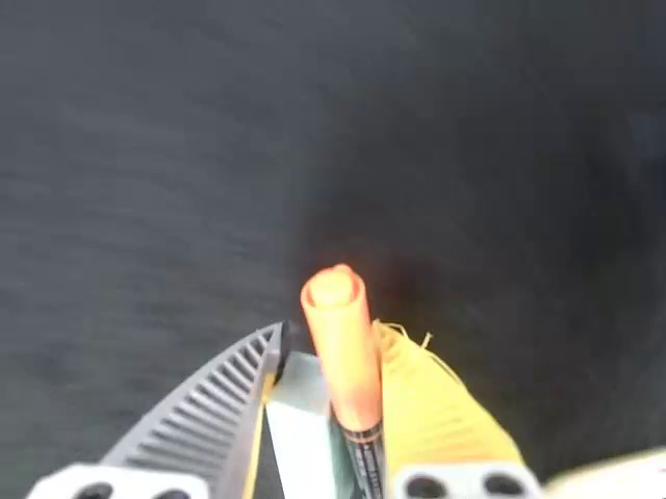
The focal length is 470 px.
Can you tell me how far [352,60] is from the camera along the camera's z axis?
12.4cm

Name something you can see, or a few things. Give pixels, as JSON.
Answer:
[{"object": "glossy orange cap", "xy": [342, 364]}]

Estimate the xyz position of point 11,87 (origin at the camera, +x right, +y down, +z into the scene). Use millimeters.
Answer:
(-85, -44, 125)

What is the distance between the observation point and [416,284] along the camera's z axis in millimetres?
149

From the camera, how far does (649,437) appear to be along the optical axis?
0.554ft

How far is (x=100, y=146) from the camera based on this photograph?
0.132m

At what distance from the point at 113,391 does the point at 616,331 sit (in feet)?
0.561

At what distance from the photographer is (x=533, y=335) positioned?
0.509ft

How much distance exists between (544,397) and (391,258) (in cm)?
7.6

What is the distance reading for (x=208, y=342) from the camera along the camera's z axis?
0.158m

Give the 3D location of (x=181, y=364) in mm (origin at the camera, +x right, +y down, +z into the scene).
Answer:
(-52, 38, 161)

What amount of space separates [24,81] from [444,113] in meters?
0.113

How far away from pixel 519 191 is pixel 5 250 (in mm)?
156

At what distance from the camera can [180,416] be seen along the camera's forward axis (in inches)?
3.67

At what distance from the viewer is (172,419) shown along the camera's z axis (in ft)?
0.301

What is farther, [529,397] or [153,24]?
[529,397]
